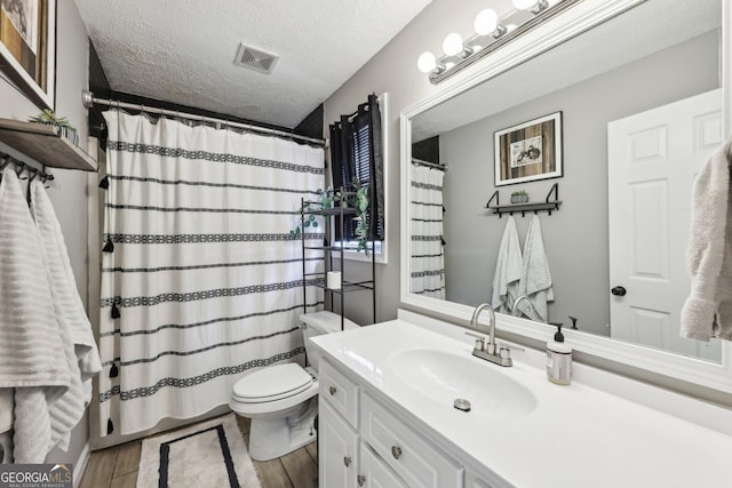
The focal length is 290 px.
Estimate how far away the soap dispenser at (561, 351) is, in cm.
87.5
